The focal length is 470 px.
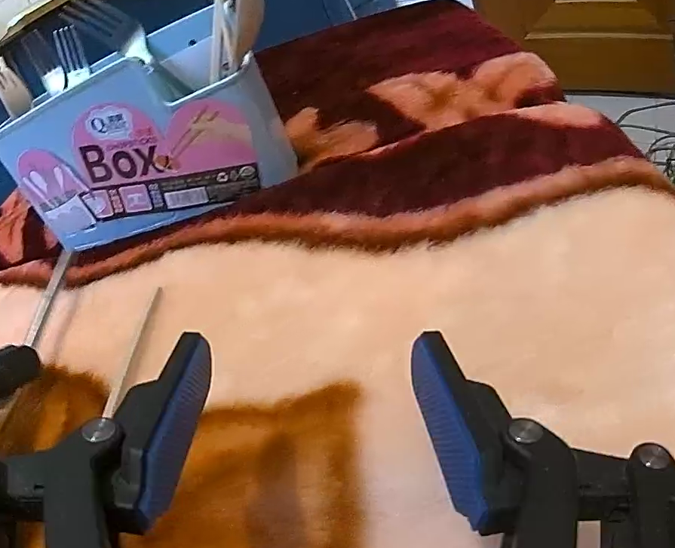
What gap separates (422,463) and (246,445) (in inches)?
2.38

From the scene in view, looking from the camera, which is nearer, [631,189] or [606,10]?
[631,189]

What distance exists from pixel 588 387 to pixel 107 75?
26.3 centimetres

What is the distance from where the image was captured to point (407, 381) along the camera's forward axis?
0.151 m

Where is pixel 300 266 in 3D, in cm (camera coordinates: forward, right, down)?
(20.9, -1.7, -0.3)

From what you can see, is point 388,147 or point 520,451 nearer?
point 520,451

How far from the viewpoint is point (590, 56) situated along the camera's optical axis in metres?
1.147

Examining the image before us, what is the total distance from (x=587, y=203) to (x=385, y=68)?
0.740 feet

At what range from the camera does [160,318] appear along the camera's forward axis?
0.214 metres

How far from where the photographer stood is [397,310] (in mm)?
174

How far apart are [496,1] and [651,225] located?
1.349 meters

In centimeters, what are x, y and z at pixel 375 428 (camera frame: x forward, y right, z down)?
(14.2, 1.2, 4.9)

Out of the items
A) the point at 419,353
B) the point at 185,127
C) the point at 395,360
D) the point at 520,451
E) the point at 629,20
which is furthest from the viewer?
the point at 629,20

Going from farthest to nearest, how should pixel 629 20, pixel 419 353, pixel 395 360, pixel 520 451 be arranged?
pixel 629 20, pixel 395 360, pixel 419 353, pixel 520 451

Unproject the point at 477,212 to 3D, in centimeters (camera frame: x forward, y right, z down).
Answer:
(19.6, 6.1, -2.6)

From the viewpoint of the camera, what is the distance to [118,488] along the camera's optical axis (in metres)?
0.068

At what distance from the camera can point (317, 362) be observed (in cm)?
16.8

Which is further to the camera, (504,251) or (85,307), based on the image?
(85,307)

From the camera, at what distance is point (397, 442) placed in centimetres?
13.6

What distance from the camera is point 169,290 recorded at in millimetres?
228

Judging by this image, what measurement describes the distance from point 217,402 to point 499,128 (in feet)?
0.642

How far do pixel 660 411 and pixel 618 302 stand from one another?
4.4cm

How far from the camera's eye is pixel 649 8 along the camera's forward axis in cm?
94.1
